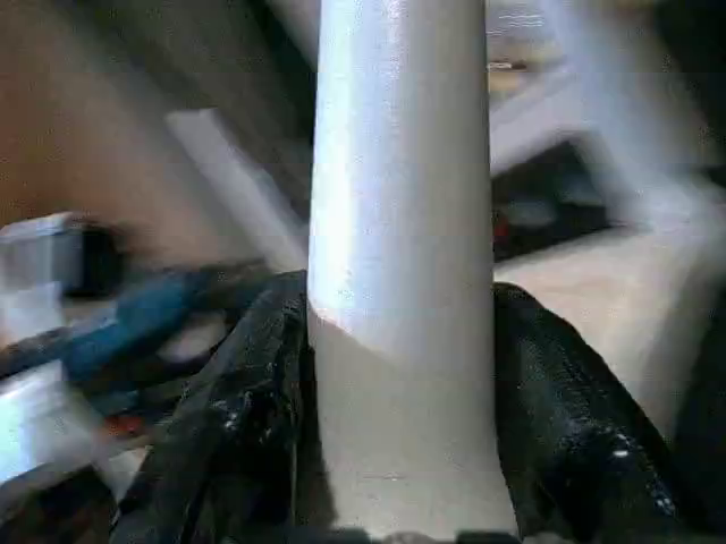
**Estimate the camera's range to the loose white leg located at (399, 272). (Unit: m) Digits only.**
0.078

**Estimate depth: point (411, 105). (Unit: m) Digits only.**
0.077

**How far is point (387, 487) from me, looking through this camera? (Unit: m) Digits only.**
0.075

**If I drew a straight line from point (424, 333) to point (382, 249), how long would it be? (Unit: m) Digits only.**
0.016

